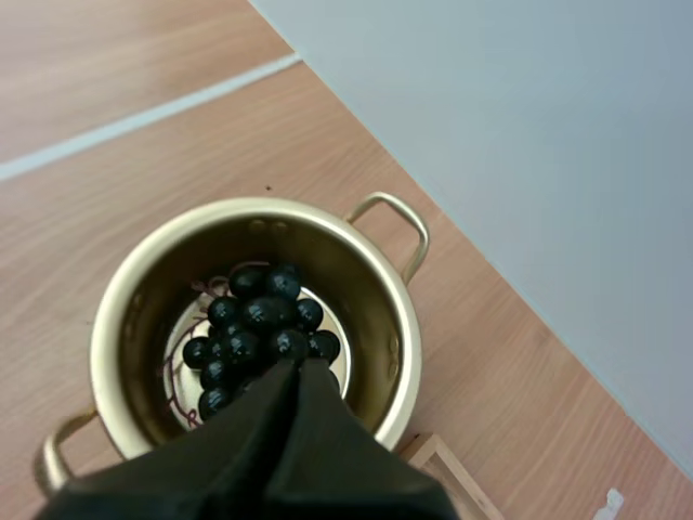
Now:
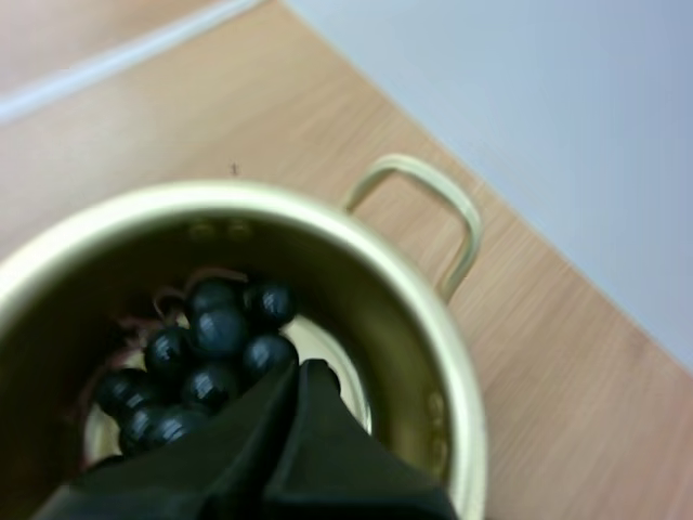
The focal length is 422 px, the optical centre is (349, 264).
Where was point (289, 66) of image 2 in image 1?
[311, 116]
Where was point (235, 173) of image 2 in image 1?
[269, 192]
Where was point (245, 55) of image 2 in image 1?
[279, 105]
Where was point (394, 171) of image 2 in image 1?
[382, 199]
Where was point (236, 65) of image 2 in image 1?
[272, 112]
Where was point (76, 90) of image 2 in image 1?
[158, 122]
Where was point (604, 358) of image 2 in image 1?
[518, 342]
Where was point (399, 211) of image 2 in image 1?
[382, 228]
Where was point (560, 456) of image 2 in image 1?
[478, 403]
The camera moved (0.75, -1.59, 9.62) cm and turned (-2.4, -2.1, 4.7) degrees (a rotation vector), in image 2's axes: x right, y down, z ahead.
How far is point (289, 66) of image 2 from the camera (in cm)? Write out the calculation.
In image 1: (311, 116)
Lens distortion: small
Corrected for the turn = (311, 116) rotated by (2.4, 2.1, -4.7) degrees = (313, 99)
Shift in y = 99 - 66 = 33 px
Pixels from centre = 99 - 264 = -165 px
Depth = (focal length * move down - pixels from centre * move ahead) / shift = (422 * (-1.59) - (-165) * 9.62) / 33 = (-670.98 - (-1587.3)) / 33 = 916.32 / 33 = 27.8 cm
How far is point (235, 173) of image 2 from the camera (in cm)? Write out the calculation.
In image 1: (269, 192)
Lens distortion: small
Corrected for the turn = (269, 192) rotated by (2.4, 2.1, -4.7) degrees = (278, 180)
Shift in x = 278 - 235 = 43 px
Pixels from centre = 278 - 349 = -71 px
Depth = (focal length * move right - pixels from centre * move ahead) / shift = (422 * 0.75 - (-71) * 9.62) / 43 = (316.5 - (-683.02)) / 43 = 999.52 / 43 = 23.2 cm
